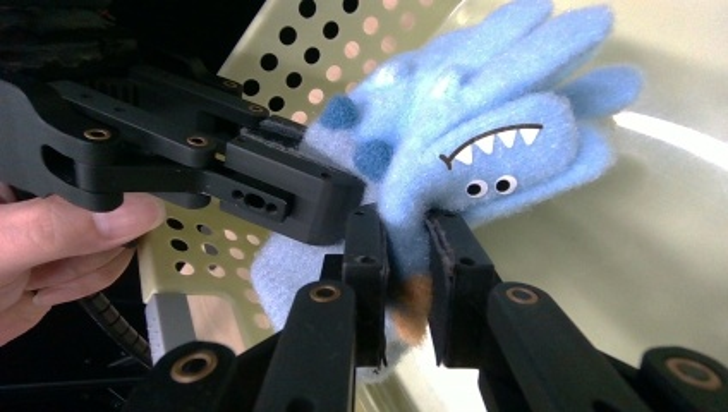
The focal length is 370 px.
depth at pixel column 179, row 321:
6.0 in.
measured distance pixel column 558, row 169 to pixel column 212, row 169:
3.6 in.
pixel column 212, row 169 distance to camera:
4.2 in.
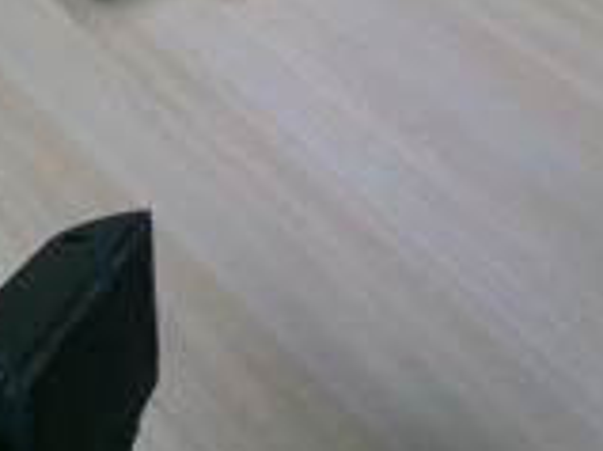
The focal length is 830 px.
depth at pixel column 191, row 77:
7.1 in.
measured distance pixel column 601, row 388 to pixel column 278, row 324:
2.3 in.
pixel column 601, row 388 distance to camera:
5.7 in.
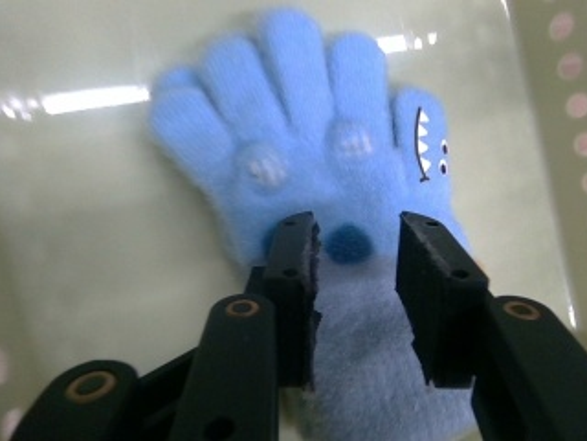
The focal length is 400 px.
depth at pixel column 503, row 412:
2.4 in.
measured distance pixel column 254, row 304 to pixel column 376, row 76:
3.7 in.
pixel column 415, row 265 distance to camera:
3.3 in.
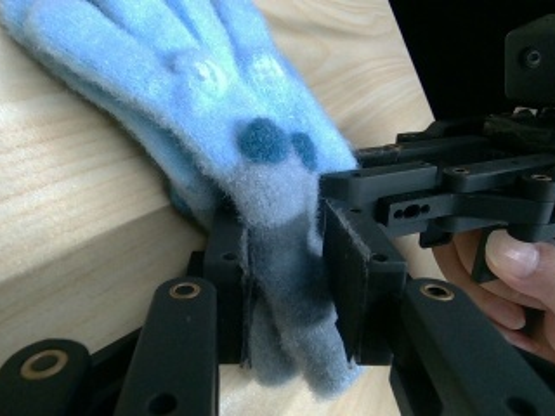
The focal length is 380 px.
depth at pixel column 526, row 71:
6.7 in.
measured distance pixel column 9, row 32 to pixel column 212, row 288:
2.7 in.
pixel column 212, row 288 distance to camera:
2.6 in.
